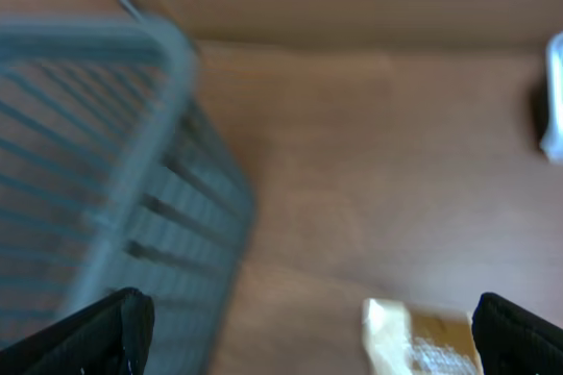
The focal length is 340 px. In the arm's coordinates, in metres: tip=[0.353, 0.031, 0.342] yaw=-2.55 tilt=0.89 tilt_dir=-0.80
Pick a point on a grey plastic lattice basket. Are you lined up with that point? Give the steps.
Grey plastic lattice basket: pixel (115, 197)
Spot straight below the gripper: (367, 328)
Offset right in the image: about -0.142 m
Offset up in the image: about 0.072 m
Image right, in the arm's axes = (cos(yaw), sin(yaw)) = (cos(-2.55), sin(-2.55)) = (-0.830, -0.558)
Image up, in the arm's axes = (-sin(yaw), cos(yaw)) = (0.558, -0.830)
Move = offset right * image right + offset up * image up = -0.142 * (-0.830, -0.558) + 0.072 * (0.558, -0.830) = (0.158, 0.019) m
Goal = tip + move = (0.353, 0.031) + (0.158, 0.019) = (0.511, 0.050) m
Length of the move = sqrt(0.158^2 + 0.019^2) = 0.159 m
Lined up (within 0.02 m)? 0.159 >= 0.02, so no
